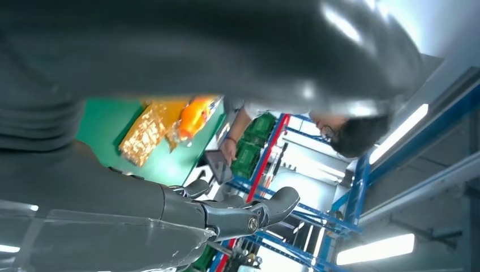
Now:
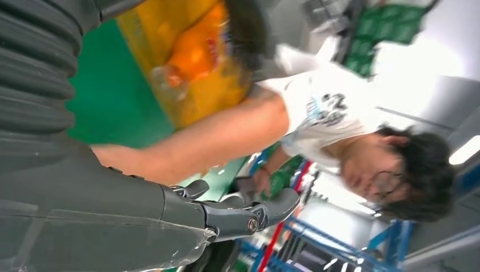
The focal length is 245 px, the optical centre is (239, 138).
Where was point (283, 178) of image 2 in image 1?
[253, 151]
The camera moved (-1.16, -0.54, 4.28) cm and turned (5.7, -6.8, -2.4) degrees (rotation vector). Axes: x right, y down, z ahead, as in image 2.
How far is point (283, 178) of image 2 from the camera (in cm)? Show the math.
In image 1: (253, 151)
Lens distortion: small
Without the rotation = (253, 151) rotated by (-5.7, 6.8, 2.4) degrees = (282, 177)
Parallax in x = 282 - 283 = -1 px, too small to triangulate
Depth ≈ 281.4 cm
